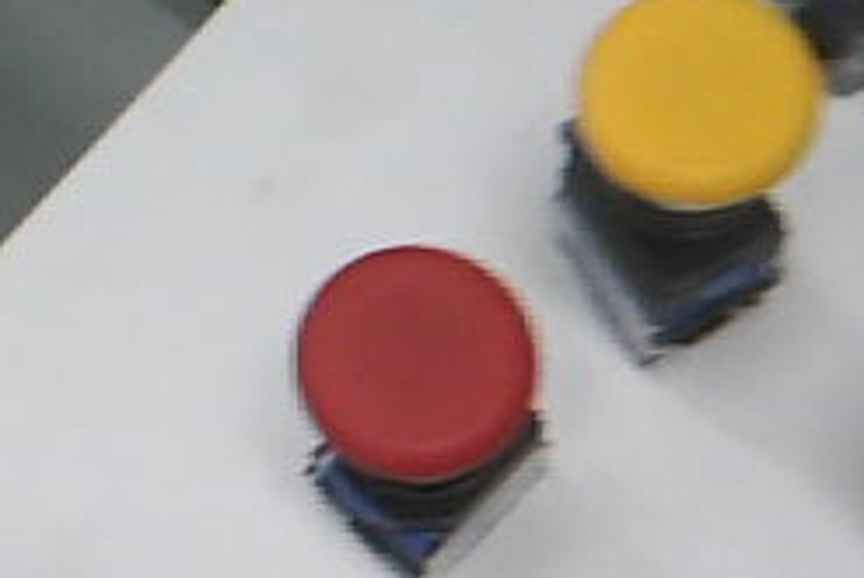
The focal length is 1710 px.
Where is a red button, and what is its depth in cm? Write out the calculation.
Pixel: (421, 362)
Opposite edges: (299, 364), (536, 364)
Span in pixels = 536 - 299 = 237 px
Physical span ≈ 3.6 cm
Depth = focal length · physical span / span in pixels = 1710 · 3.6 / 237 = 26.0 cm
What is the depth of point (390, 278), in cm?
26.7
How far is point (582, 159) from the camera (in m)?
0.31
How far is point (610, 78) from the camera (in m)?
0.27
